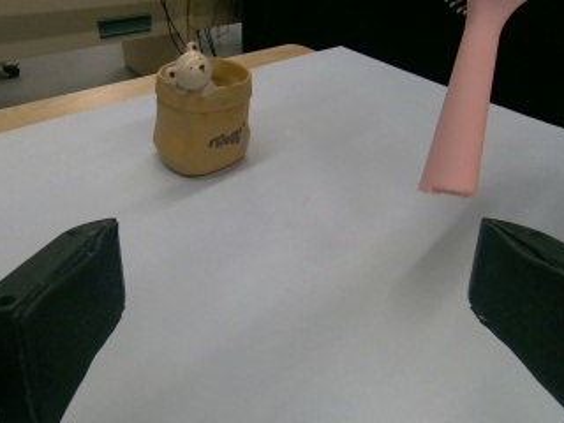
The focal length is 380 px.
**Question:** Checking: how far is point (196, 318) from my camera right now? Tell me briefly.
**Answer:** Looking through the camera, point (196, 318) is about 0.220 metres away.

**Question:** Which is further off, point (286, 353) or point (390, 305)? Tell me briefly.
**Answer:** Between point (286, 353) and point (390, 305), the one lying at greater depth is point (390, 305).

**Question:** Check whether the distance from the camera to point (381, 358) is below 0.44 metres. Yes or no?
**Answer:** yes

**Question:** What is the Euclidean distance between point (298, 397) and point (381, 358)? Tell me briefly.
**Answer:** The estimated distance from point (381, 358) to point (298, 397) is 0.054 metres.

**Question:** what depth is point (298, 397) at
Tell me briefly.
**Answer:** The camera sees point (298, 397) at a depth of 0.193 metres.

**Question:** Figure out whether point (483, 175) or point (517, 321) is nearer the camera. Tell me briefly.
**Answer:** Measured from the camera, the closer of point (517, 321) and point (483, 175) is point (517, 321).

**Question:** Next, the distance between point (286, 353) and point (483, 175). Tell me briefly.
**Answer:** In the real scene, point (286, 353) and point (483, 175) are separated by 0.286 metres, point to point.

